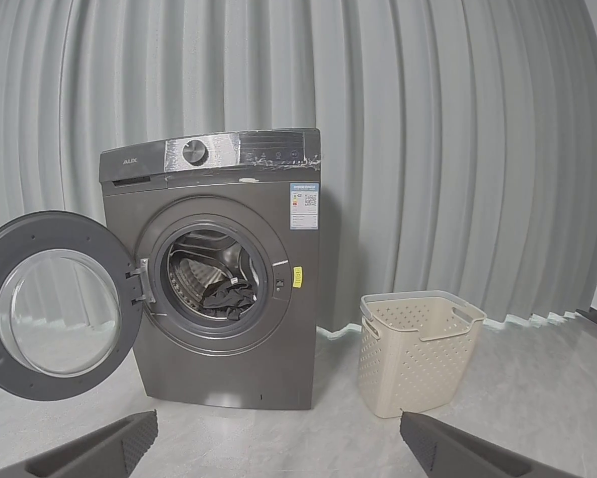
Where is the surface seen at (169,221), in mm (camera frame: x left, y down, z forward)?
(333, -53, 638)

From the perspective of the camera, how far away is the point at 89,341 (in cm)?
106.6

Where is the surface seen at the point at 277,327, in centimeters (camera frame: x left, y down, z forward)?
(5.4, 24.2, 68.5)

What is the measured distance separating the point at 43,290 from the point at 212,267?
1.236 meters

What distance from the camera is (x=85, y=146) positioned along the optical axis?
3.402ft

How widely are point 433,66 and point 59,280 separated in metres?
2.241

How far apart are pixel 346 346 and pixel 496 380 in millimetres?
697

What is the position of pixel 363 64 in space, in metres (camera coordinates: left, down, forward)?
(-0.300, -0.794, 1.082)

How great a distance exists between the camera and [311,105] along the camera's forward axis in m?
1.118

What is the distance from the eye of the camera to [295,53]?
101.9 centimetres

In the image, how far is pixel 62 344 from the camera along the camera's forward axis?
1004mm

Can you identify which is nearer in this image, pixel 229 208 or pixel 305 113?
pixel 229 208

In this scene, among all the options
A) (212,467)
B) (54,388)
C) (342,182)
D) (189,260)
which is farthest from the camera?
(342,182)

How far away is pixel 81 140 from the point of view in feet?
3.417

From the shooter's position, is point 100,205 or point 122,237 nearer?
point 122,237

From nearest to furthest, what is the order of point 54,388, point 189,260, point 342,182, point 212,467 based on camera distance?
point 54,388 → point 212,467 → point 189,260 → point 342,182

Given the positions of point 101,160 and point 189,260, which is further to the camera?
point 189,260

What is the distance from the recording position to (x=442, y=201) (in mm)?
1207

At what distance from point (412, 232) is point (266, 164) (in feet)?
2.927

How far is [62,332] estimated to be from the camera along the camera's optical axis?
111.6 cm

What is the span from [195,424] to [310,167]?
833 mm

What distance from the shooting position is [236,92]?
1.071 m

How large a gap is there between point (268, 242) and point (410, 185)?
849mm
